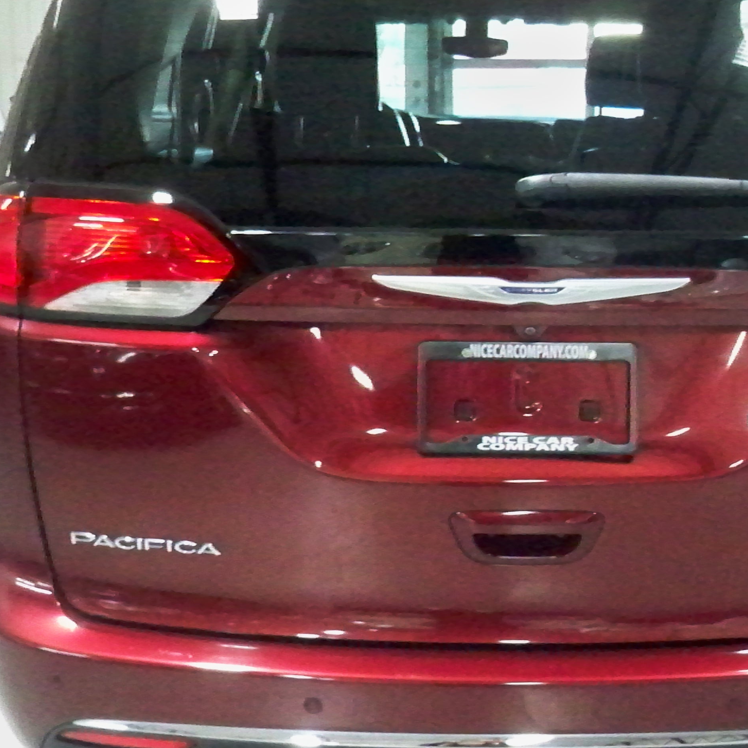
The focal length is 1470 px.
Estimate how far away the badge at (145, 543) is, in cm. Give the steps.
Opposite edges: (69, 537), (220, 550)
Physical span ≈ 21.8 cm
Span in pixels = √((220 - 69)² + (550 - 537)²) = 152 px
Distance from the camera = focal length × physical span / span in pixels = 1470 × 21.8 / 152 = 210.8 cm
